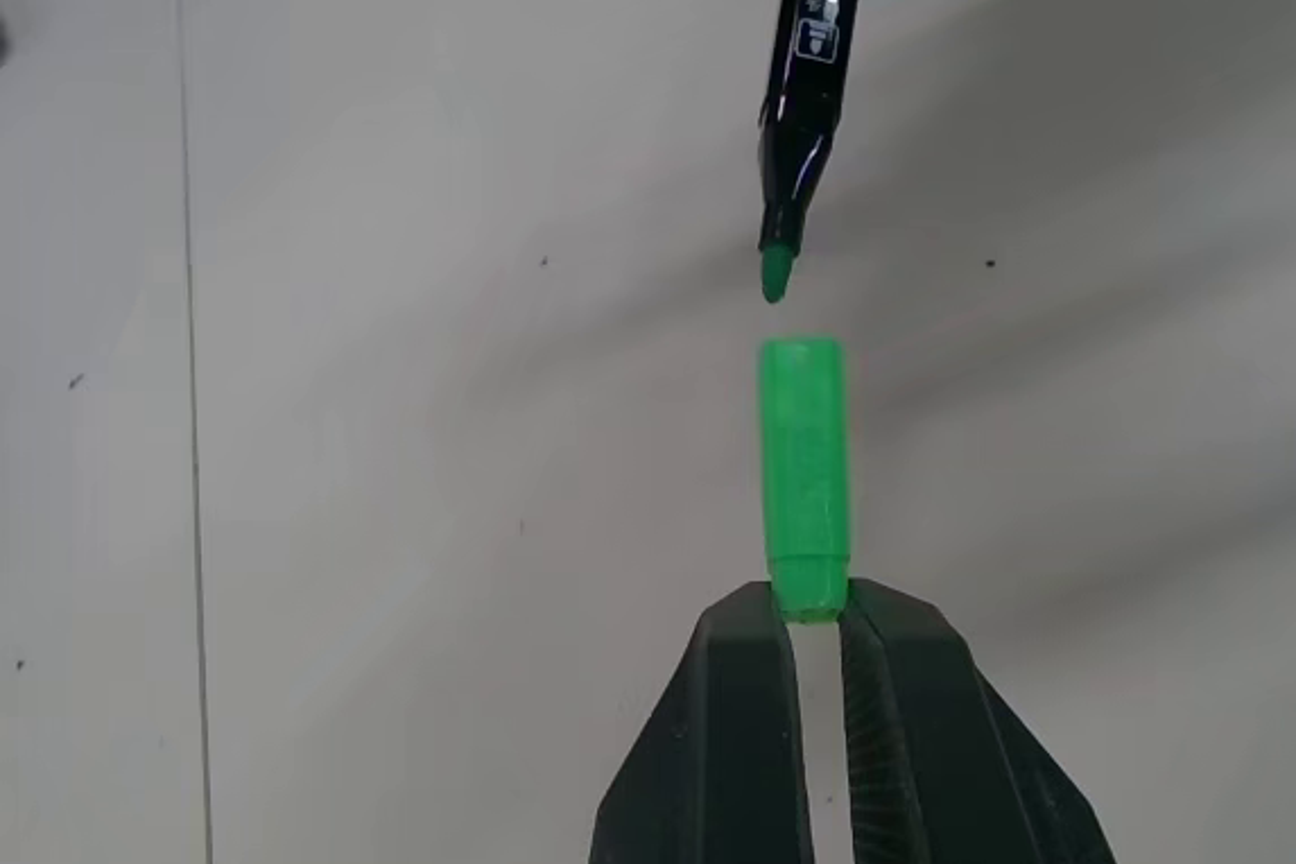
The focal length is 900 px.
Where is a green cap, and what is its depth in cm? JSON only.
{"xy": [801, 372], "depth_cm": 9.9}
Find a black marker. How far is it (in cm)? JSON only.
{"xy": [792, 84], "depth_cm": 12.0}
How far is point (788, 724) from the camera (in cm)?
6.9
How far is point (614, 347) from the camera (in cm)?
21.5
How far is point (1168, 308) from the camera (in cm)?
17.0
